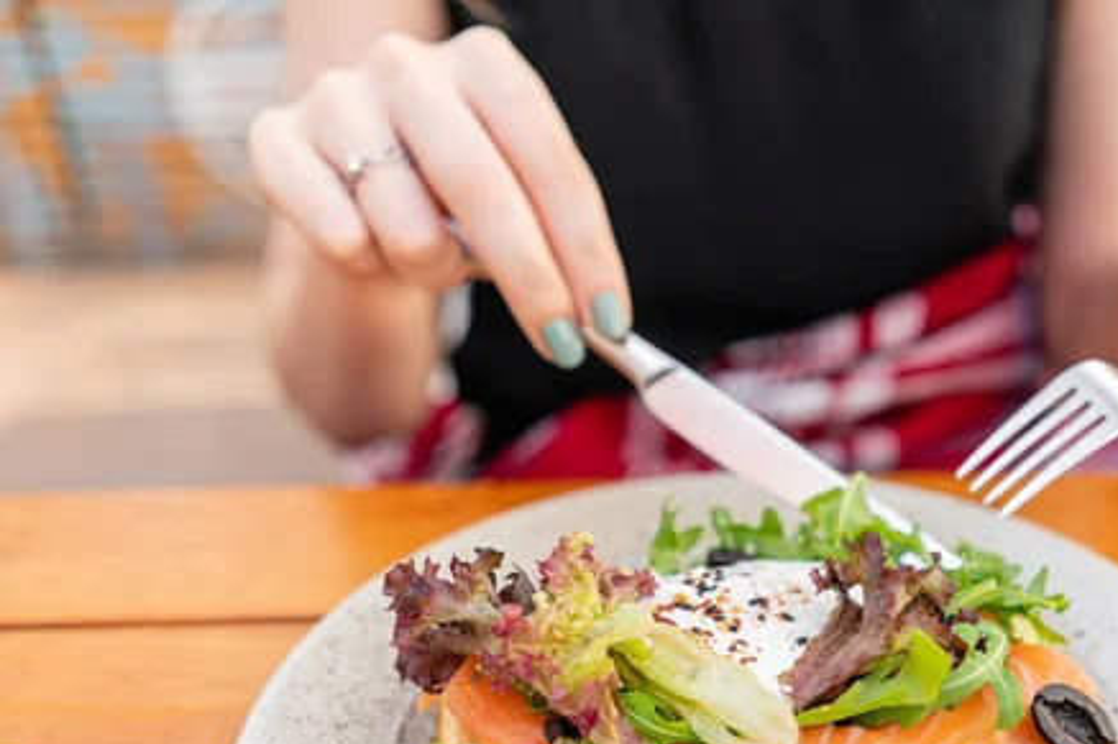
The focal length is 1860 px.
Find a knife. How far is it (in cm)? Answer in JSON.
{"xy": [732, 430], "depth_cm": 51.9}
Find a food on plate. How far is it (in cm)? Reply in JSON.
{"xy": [743, 709], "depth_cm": 42.3}
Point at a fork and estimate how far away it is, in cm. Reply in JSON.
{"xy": [1073, 425], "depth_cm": 50.3}
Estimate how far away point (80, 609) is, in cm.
51.7
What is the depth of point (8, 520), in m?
0.564
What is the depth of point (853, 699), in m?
0.432
